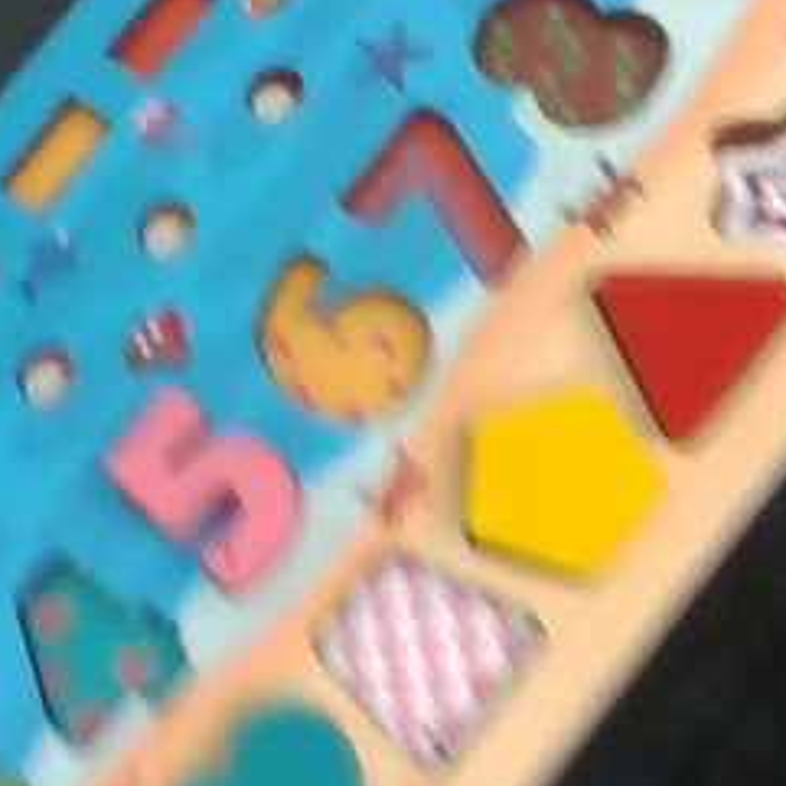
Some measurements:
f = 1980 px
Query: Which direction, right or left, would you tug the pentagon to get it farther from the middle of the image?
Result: right
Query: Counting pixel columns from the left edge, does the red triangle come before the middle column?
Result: no
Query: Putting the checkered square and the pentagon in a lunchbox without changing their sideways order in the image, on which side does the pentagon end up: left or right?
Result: right
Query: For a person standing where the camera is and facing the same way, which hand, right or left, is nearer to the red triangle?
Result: right
